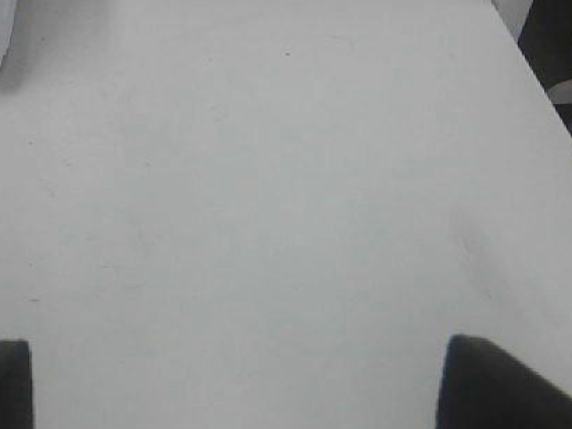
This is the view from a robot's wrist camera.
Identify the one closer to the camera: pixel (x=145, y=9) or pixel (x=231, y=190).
pixel (x=231, y=190)

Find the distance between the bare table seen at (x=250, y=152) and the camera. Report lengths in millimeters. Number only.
473

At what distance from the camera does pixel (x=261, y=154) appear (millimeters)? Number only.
473

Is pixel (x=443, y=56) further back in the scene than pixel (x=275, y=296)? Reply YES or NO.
YES

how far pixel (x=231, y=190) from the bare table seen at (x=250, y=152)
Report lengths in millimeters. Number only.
38

